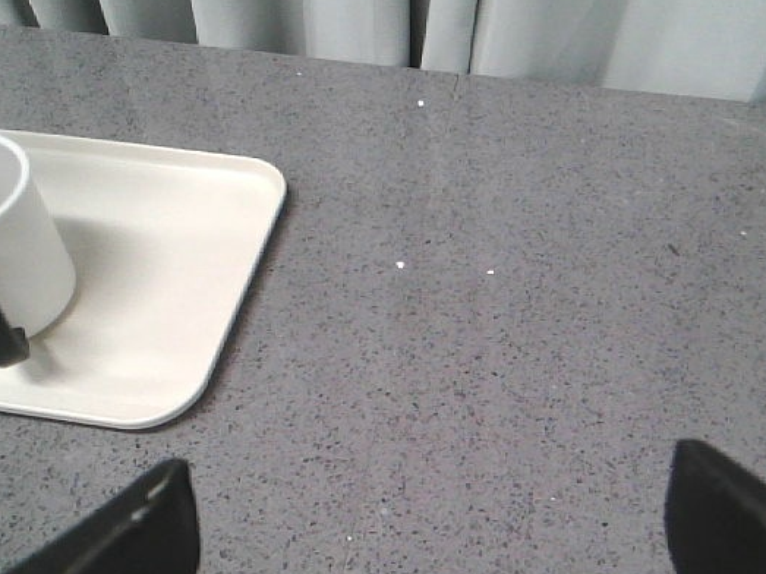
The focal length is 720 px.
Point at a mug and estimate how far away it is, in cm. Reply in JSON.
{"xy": [18, 273], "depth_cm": 37.5}
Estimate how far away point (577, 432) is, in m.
0.38
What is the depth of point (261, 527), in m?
0.34
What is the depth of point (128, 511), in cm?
9.5
